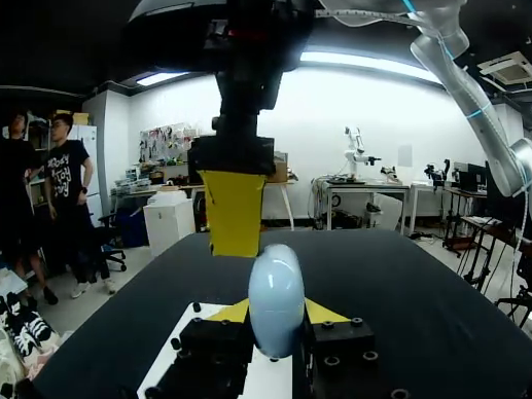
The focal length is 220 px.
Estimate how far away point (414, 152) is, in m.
2.811
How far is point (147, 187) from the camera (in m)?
2.694
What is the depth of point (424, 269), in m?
0.383
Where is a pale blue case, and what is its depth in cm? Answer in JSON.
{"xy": [276, 300], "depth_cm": 8.7}
